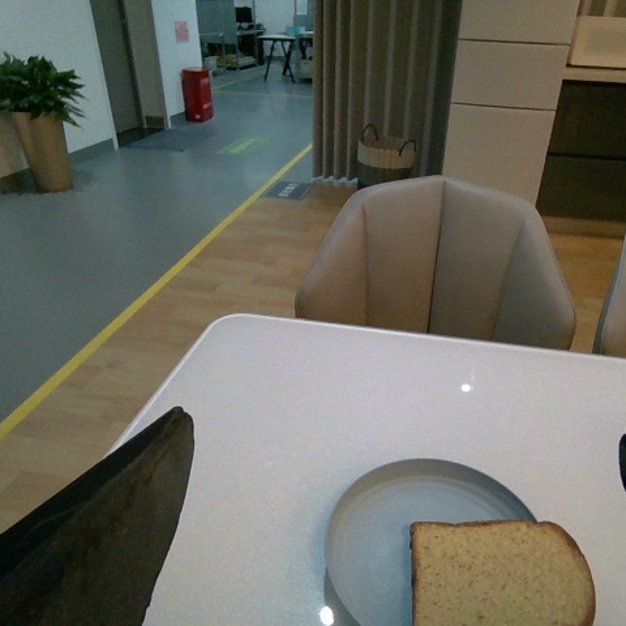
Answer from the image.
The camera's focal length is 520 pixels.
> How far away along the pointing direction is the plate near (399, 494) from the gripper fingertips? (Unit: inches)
11.3
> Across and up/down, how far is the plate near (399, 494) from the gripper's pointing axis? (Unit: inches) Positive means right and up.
[1.4, -13.5]
